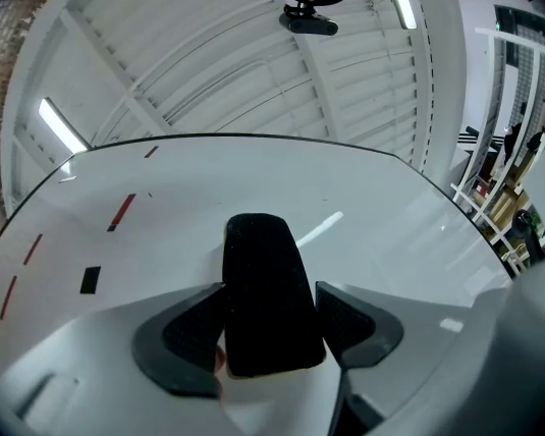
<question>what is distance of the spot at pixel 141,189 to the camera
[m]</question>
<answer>The distance from the camera to the spot at pixel 141,189 is 0.175 m.</answer>
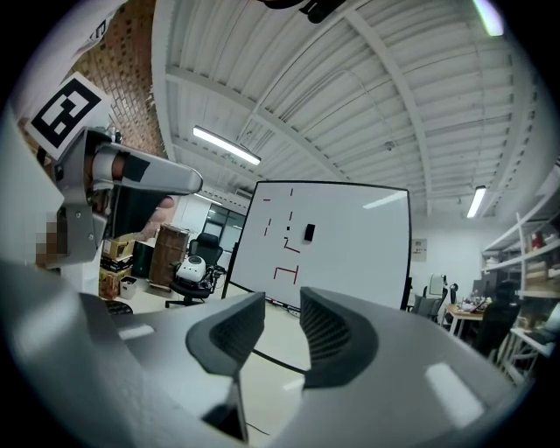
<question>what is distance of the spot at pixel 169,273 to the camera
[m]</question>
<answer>The distance from the camera to the spot at pixel 169,273 is 1.553 m.</answer>
